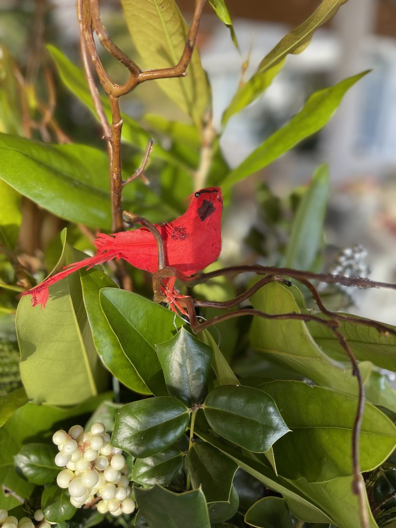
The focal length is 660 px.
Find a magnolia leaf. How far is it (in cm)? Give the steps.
Position in the image: (293, 130)
Endpoints: (223, 188), (367, 71)
Apparent span = sqrt((367 - 223)^2 + (188 - 71)^2) = 186 px
Physical span ≈ 13.0 cm
Distance = focal length * physical span / apparent span = 660 * 13.0 / 186 = 46.1 cm
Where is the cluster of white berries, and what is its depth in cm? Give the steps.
Position in the image: (93, 469)
Endpoints: (64, 431), (122, 512)
Apparent span = sqrt((122 - 64)^2 + (512 - 431)^2) = 100 px
Physical span ≈ 5.6 cm
Distance = focal length * physical span / apparent span = 660 * 5.6 / 100 = 37.0 cm
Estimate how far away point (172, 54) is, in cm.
44.2
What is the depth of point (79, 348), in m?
0.397
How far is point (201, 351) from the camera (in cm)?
35.1
